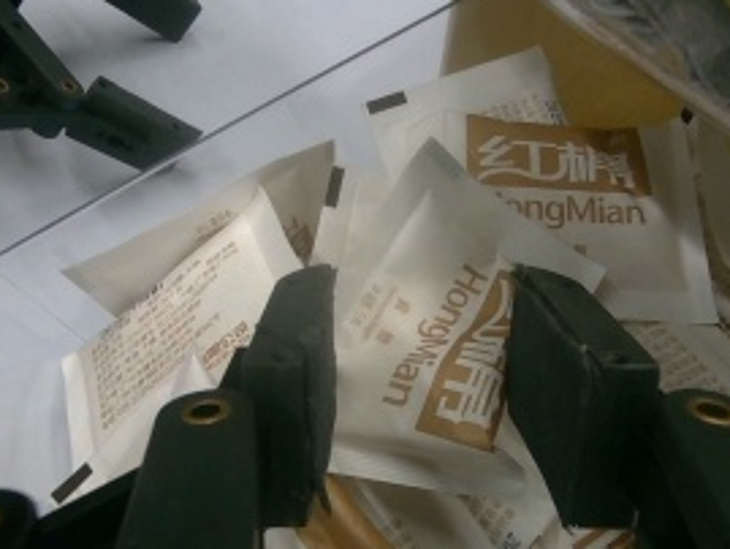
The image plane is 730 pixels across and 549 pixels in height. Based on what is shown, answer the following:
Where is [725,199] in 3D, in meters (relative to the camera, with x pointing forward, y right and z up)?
(0.130, 0.080, 0.017)

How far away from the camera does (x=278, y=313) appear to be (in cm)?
8.4

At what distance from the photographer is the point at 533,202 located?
5.17 inches

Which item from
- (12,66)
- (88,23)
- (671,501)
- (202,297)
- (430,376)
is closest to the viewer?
(671,501)

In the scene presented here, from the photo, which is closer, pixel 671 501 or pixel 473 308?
pixel 671 501

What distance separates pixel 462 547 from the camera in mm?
105

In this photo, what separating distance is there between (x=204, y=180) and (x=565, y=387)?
0.580ft

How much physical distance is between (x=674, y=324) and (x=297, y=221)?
0.290ft

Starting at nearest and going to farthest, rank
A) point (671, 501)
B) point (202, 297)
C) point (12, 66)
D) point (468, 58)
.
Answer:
point (671, 501)
point (202, 297)
point (468, 58)
point (12, 66)

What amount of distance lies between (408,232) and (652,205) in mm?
64

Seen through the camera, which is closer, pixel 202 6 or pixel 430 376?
pixel 430 376

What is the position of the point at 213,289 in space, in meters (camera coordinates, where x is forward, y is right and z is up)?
(0.119, -0.031, -0.003)

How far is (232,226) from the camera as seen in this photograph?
0.139 m

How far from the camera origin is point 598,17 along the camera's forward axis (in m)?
0.097

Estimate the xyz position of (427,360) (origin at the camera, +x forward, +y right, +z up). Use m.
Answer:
(0.094, 0.010, -0.014)

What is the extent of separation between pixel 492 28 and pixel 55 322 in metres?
0.154

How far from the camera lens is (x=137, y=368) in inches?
5.11

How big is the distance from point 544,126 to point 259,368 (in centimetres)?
10.0

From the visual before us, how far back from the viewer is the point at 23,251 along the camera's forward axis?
19.9cm

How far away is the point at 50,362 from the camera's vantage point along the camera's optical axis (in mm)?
175

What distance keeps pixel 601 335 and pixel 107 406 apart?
0.103m

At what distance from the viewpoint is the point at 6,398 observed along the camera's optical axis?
0.169 metres

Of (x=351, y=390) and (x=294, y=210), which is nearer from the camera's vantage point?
(x=351, y=390)
